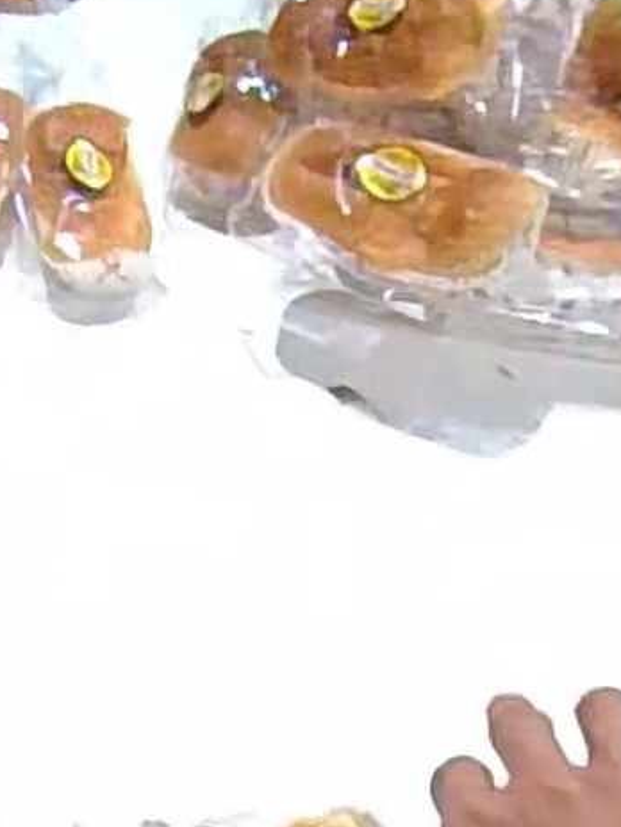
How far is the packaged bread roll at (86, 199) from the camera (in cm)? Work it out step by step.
Opposite edges: (62, 103), (106, 295)
Physical size ≈ 11.5 cm
Size in the image = √((106 − 62)² + (295 − 103)²) = 197 px
Focal length ≈ 1230 px
Distance from the camera = focal length × physical size ÷ size in the image = 1230 × 11.5 ÷ 197 = 71.8 cm
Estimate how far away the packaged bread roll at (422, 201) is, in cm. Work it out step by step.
Opposite edges: (268, 166), (521, 242)
Physical size ≈ 13.0 cm
Size in the image = √((521 − 268)² + (242 − 166)²) = 264 px
Distance from the camera = focal length × physical size ÷ size in the image = 1230 × 13.0 ÷ 264 = 60.6 cm
